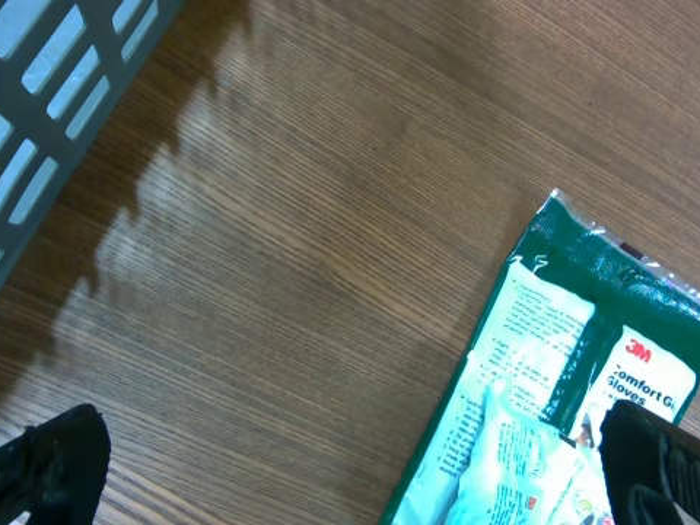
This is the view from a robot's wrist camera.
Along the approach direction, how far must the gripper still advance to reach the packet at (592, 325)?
Around 145 mm to go.
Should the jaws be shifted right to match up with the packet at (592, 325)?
Yes
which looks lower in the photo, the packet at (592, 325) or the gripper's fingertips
In the photo, the gripper's fingertips appear lower than the packet at (592, 325).
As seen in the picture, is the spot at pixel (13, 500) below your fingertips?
Yes.
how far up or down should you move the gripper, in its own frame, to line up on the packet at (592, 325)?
You'd move 71 mm down.
